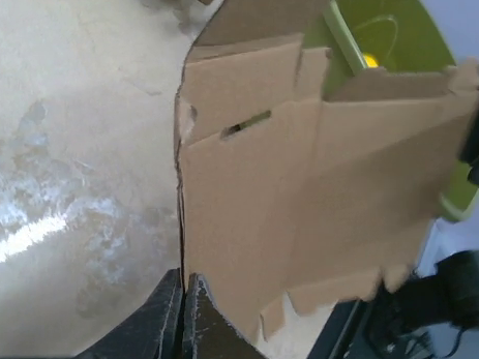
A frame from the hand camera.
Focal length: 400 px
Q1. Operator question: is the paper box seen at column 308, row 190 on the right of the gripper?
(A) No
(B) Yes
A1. B

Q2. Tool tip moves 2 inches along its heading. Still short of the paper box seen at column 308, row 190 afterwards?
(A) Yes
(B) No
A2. A

